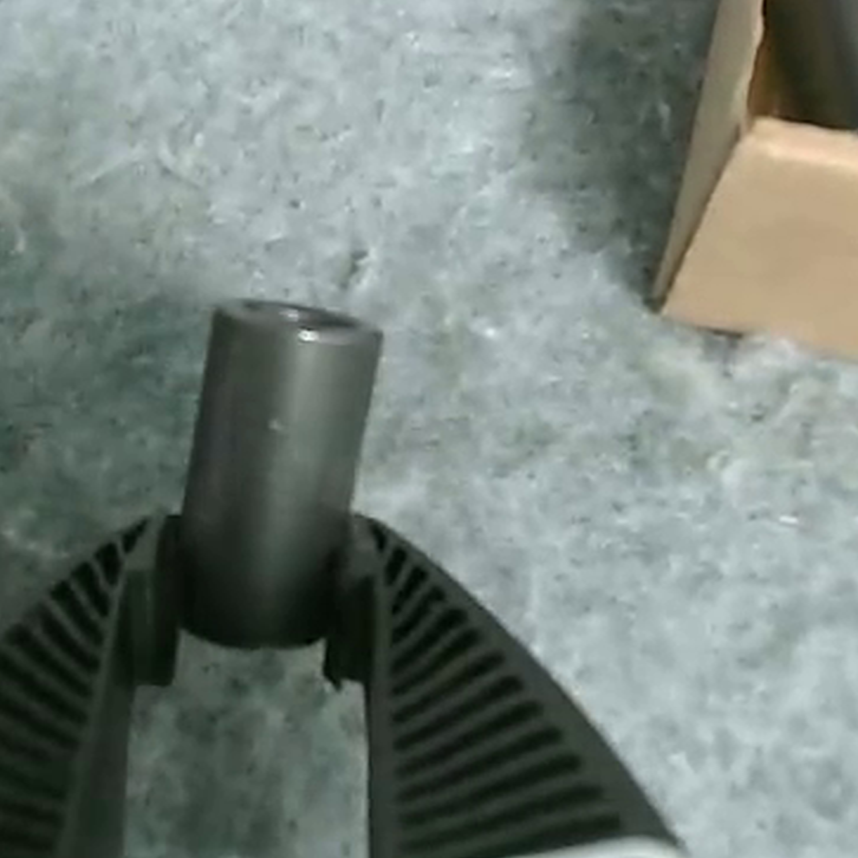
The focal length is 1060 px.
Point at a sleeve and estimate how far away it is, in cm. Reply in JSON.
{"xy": [282, 431], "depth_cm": 12.2}
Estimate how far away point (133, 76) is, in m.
0.208
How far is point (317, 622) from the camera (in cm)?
13.0
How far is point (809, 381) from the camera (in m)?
0.166
